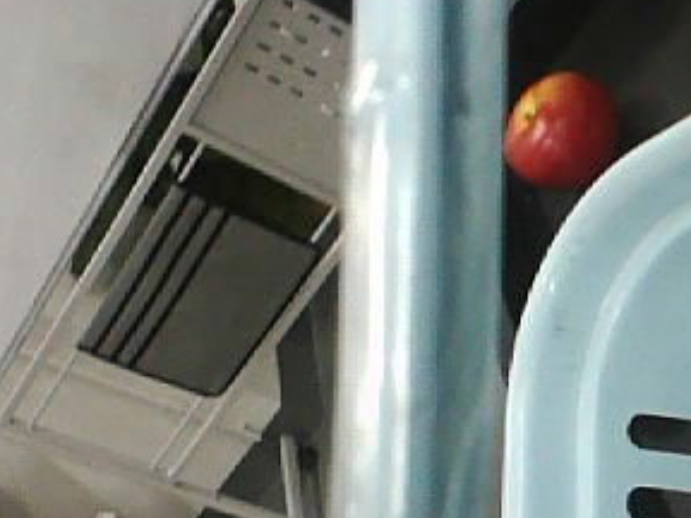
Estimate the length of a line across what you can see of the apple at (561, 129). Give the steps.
Actual size ≈ 9.0 cm
Edges: (561, 73), (561, 188)
Size in the image = 188 − 73 = 115 px
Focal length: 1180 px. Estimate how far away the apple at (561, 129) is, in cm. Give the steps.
Distance = focal length × actual size ÷ size in the image = 1180 × 9.0 ÷ 115 = 92.3 cm
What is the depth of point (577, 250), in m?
0.25
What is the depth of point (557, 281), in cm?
25.3
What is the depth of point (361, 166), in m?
0.09
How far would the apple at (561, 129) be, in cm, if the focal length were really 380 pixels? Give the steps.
Distance = focal length × actual size ÷ size in the image = 380 × 9.0 ÷ 115 = 29.7 cm
